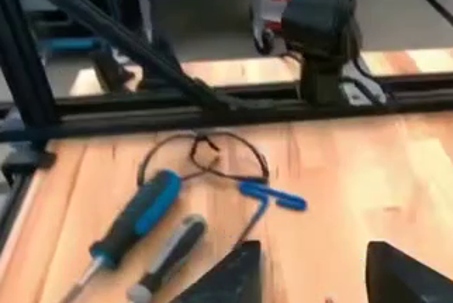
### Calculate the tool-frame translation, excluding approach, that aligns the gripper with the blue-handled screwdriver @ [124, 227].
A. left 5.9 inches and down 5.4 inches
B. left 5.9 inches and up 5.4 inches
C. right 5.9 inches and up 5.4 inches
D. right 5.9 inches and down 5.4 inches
A.

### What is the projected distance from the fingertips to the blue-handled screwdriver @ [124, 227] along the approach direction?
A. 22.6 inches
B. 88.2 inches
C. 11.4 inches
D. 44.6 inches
C.

